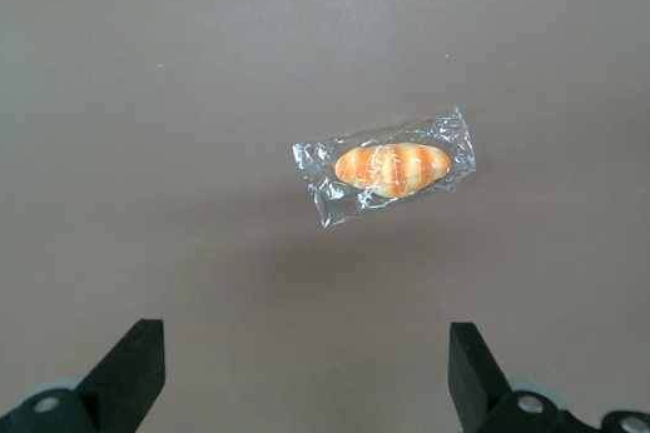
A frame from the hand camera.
The depth of the croissant is 55.2 cm.
The real width of the croissant is roughly 6.1 cm.
